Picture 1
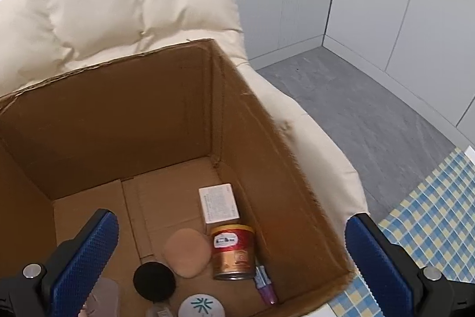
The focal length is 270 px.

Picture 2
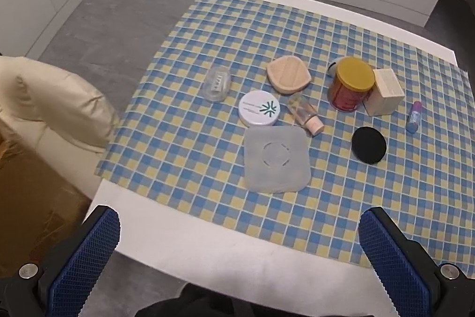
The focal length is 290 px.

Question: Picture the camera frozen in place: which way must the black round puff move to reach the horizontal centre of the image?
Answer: left

